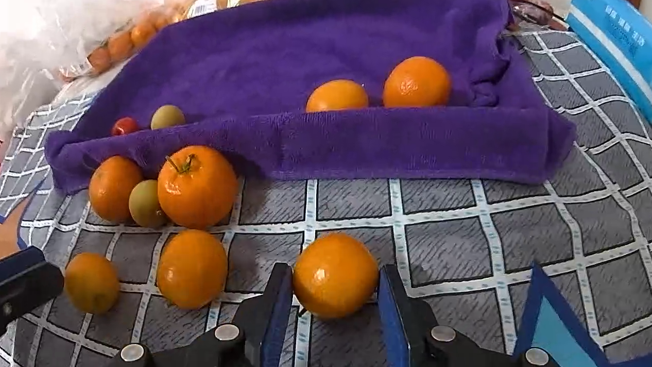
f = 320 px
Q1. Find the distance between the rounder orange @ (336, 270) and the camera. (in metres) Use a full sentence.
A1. The camera sees the rounder orange @ (336, 270) at a depth of 0.102 metres.

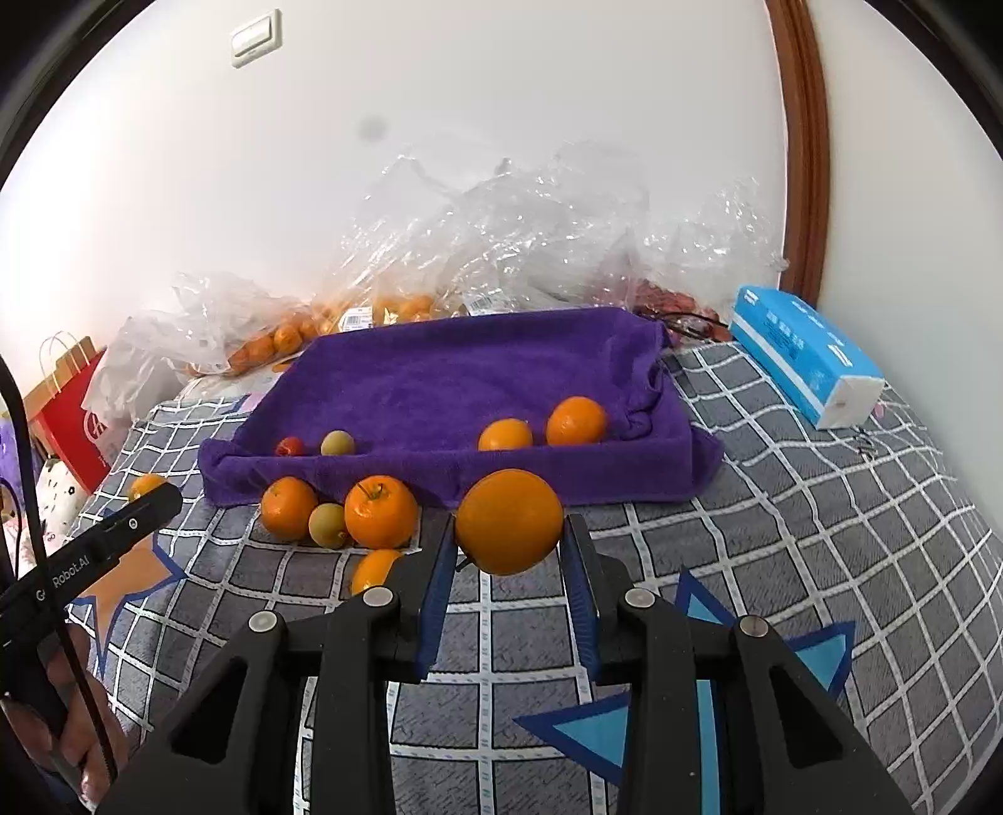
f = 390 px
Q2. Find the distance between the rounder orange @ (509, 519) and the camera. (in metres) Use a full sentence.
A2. The camera sees the rounder orange @ (509, 519) at a depth of 0.102 metres.

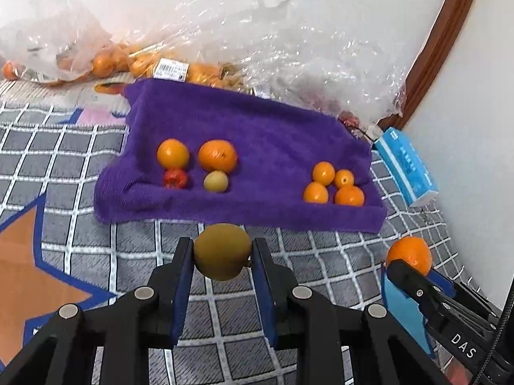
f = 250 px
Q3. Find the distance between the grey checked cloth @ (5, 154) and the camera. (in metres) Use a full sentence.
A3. The camera sees the grey checked cloth @ (5, 154) at a depth of 0.215 metres.

